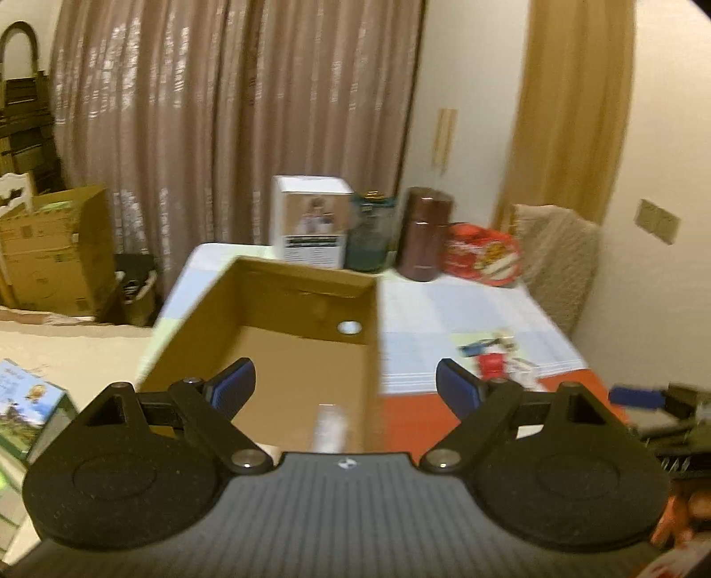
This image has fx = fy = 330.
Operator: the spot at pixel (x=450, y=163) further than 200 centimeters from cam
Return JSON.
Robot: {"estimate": false}
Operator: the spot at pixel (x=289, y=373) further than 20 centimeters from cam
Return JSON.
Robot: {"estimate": true}
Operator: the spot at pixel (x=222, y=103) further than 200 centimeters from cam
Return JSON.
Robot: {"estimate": false}
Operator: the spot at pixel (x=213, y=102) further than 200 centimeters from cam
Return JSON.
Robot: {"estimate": false}
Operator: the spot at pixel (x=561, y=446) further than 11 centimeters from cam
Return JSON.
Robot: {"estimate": false}
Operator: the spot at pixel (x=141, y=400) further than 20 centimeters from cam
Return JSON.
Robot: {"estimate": false}
